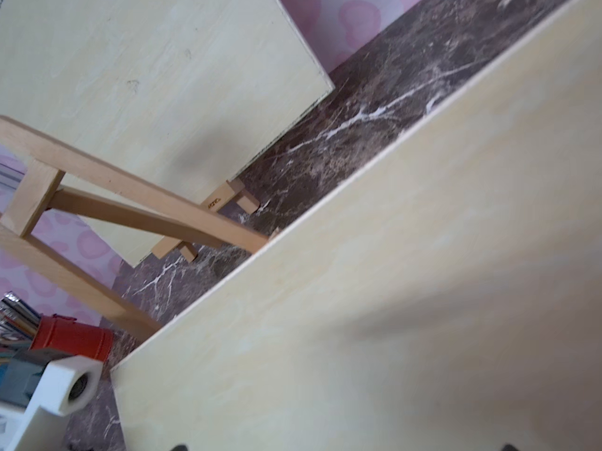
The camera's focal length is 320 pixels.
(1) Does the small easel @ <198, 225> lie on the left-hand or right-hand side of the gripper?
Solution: left
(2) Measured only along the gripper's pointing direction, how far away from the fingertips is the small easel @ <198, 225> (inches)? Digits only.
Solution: 8.4
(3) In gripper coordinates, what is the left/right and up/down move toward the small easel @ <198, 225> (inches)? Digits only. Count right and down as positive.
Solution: (-5.4, 1.2)
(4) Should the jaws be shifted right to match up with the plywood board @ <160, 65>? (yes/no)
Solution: No
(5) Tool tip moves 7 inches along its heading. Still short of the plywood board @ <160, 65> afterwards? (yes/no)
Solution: Yes
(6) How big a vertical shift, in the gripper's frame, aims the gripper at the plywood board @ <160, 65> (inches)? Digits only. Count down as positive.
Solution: -4.0
